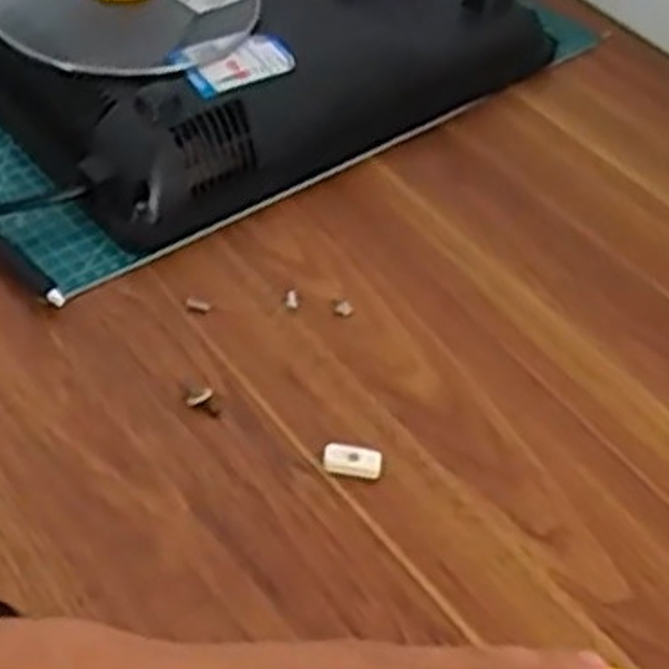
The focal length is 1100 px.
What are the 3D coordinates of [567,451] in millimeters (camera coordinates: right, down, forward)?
(110, 56, 533)

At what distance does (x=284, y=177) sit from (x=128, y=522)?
24.7 centimetres

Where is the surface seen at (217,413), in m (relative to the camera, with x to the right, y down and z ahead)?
(-0.055, 0.037, 0.514)

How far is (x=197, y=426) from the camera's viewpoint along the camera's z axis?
1.673ft

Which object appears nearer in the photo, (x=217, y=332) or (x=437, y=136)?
(x=217, y=332)

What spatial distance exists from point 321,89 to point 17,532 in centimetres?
32.5

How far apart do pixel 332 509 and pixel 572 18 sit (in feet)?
1.475

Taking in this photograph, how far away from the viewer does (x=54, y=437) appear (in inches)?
19.36

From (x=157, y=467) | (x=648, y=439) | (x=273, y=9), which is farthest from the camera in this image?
(x=273, y=9)

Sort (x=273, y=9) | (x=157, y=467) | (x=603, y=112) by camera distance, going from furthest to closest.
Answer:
(x=603, y=112) > (x=273, y=9) > (x=157, y=467)

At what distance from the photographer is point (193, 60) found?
2.010 ft

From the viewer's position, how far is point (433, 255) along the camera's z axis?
608mm

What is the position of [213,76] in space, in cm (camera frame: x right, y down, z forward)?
(-6.8, -14.4, 61.1)

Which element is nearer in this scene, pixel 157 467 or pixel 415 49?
pixel 157 467

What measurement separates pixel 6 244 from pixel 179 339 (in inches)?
4.19

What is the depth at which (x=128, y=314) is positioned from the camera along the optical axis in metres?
0.549

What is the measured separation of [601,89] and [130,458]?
17.04 inches

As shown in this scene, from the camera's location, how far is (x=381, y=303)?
0.578 m

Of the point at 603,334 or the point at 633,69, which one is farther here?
the point at 633,69

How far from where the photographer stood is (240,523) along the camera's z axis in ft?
1.561

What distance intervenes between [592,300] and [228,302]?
201 millimetres

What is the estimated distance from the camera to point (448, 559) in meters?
0.478

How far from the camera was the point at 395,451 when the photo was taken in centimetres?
51.6
